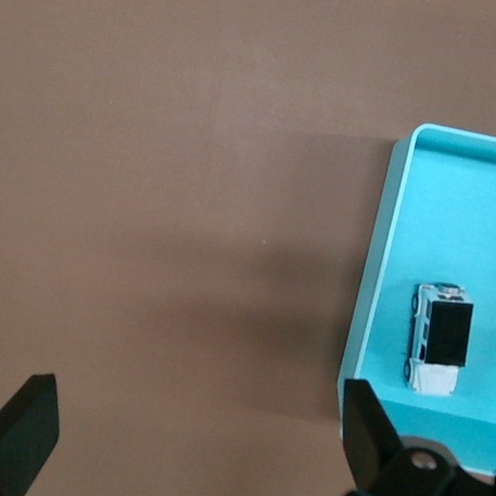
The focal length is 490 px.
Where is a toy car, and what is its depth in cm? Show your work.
Pixel: (441, 305)
Edges: (434, 395), (444, 283)
Apparent size = sqrt((444 - 434)**2 + (395 - 283)**2) = 112 px
Real size ~ 12.7 cm
Distance from the camera = focal length * real size / apparent size = 490 * 12.7 / 112 = 55.6 cm
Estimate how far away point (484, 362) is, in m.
0.558
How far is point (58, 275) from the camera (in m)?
0.581
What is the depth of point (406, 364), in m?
0.564
